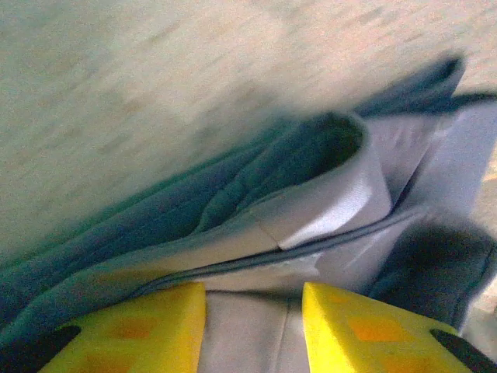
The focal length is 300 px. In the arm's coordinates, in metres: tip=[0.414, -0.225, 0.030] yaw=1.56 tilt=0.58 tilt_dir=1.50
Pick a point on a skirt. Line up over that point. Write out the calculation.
Skirt: pixel (327, 194)
Spot straight below the gripper: (248, 291)
Offset right in the picture ~ 0.022 m
Offset up in the picture ~ 0.032 m
Picture right, in the arm's axes = (cos(yaw), sin(yaw)) = (cos(1.56), sin(1.56)) = (0.011, 1.000)
Picture up, in the arm's axes = (-sin(yaw), cos(yaw)) = (-1.000, 0.011)
Move = offset right * picture right + offset up * picture up = 0.022 * (0.011, 1.000) + 0.032 * (-1.000, 0.011) = (-0.032, 0.022) m
Goal = tip + move = (0.414, -0.225) + (-0.032, 0.022) = (0.382, -0.203) m
Distance to move = sqrt((-0.032)**2 + 0.022**2) = 0.039 m
Already lined up (within 0.02 m)? 0.039 >= 0.02, so no
